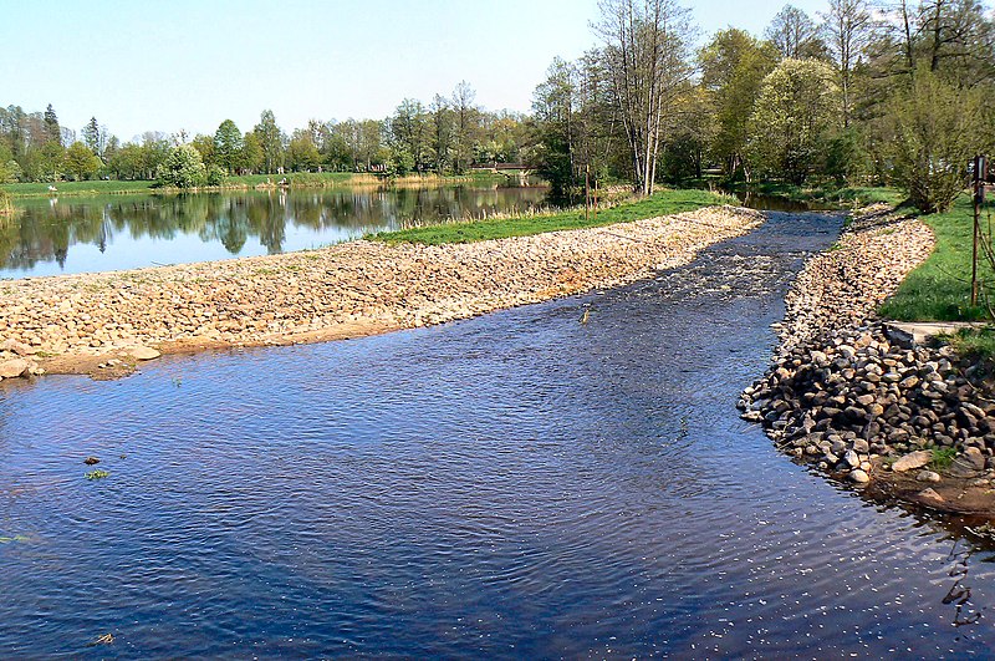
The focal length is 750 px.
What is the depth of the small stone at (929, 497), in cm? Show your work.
Edge pixels: (924, 488), (943, 504)
Actual span: about 30.7 cm
Span in pixels = sqrt((943 - 924)^2 + (504 - 488)^2) = 25 px
Depth = focal length * actual span / span in pixels = 750 * 30.7 / 25 = 921.0 cm
